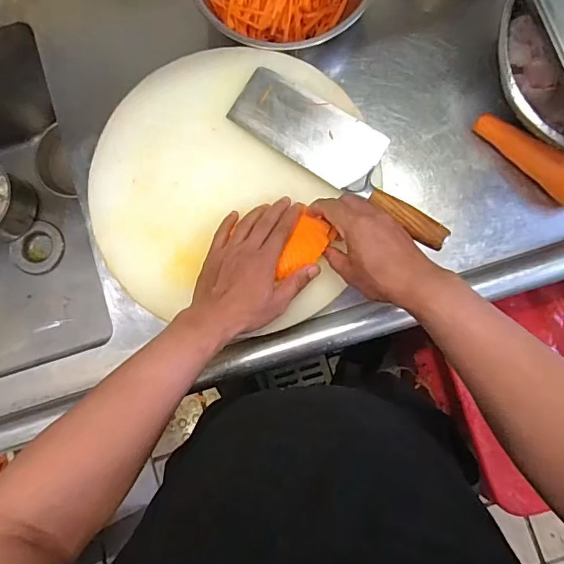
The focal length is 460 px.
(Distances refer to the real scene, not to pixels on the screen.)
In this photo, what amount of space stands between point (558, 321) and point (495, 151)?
39.4 cm

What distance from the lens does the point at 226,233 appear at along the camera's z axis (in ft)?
1.785

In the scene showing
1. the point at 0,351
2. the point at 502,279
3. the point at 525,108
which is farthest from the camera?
the point at 0,351

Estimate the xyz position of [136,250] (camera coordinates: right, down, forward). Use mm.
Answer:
(-178, -40, 554)

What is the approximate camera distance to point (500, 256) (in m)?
0.626

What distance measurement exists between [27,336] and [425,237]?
2.826 ft

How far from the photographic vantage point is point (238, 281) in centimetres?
49.9

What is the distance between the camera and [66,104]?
0.661 meters

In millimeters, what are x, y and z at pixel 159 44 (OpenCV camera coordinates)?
(-196, -381, 703)

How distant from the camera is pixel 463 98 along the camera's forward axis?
63.4 centimetres

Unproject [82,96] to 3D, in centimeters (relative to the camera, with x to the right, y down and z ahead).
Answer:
(-30.5, -28.4, 67.4)

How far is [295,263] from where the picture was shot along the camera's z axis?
0.539 meters

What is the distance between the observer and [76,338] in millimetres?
978

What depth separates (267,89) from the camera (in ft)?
1.826

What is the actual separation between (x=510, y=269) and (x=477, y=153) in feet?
0.538

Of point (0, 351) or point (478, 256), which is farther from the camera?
point (0, 351)

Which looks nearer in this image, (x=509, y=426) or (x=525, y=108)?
(x=509, y=426)

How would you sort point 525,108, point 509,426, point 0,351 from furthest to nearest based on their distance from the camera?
point 0,351, point 525,108, point 509,426

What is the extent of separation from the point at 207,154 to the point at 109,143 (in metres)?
0.123

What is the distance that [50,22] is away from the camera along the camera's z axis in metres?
0.626

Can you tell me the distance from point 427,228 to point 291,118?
21.0cm

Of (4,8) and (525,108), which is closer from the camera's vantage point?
(525,108)

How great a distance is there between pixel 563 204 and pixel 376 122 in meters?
0.264
